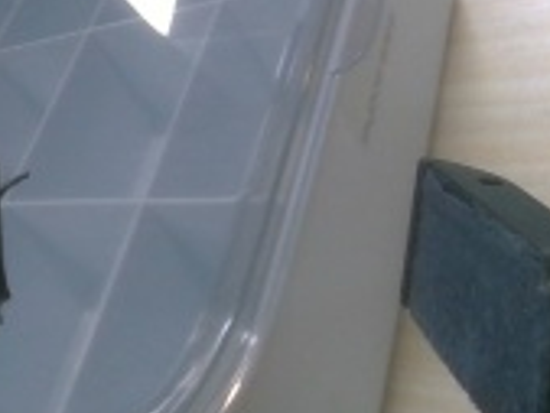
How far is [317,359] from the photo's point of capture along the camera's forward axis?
0.16 metres

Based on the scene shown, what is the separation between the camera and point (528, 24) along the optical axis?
0.26 meters

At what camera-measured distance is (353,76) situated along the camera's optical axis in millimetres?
169

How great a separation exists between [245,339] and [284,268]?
0.66 inches

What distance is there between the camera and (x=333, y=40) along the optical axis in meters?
0.17

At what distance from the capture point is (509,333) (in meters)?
0.09

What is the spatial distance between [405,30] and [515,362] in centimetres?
14.4

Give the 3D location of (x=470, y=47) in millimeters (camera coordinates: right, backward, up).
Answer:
(66, -260, 56)

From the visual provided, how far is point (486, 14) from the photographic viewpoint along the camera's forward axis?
10.44 inches

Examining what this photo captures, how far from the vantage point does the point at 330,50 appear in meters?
0.17

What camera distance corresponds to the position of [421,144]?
8.94 inches

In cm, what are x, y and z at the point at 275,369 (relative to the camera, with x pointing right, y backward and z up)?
(-0.1, -14.7, -3.2)

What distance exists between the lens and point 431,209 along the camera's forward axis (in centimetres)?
9.9

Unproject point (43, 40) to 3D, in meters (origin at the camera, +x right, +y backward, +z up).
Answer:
(-0.089, -0.259, 0.064)
